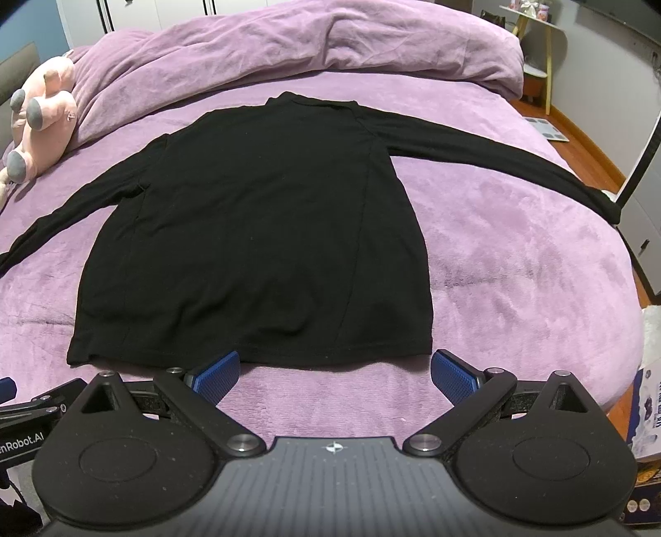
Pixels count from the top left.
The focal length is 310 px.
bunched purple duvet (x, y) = (310, 37)
